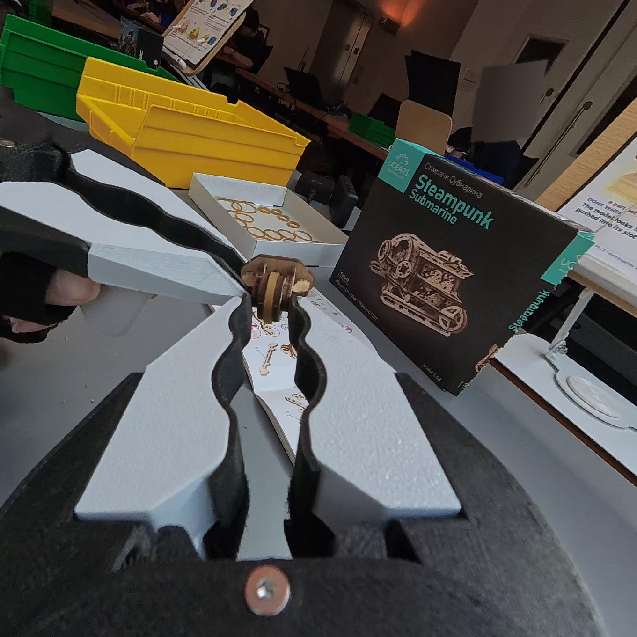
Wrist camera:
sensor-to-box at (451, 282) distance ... 36.7 centimetres
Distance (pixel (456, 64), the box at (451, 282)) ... 189.2 centimetres
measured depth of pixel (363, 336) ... 37.9 centimetres
